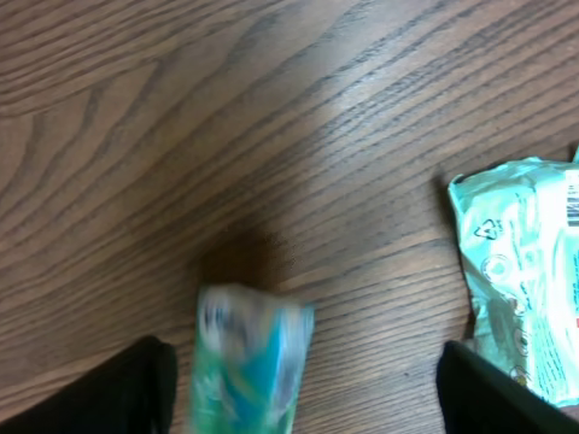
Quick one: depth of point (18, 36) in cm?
17.5 cm or so.
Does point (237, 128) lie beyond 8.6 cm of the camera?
yes
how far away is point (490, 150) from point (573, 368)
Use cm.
Estimated: 10.8 cm.
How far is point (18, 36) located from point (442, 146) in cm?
Looks like 19.5 cm.
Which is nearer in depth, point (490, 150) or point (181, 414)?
It looks like point (490, 150) is nearer.
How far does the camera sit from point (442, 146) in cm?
Close to 17.9 cm.
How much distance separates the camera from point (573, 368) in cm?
Looks like 17.3 cm.
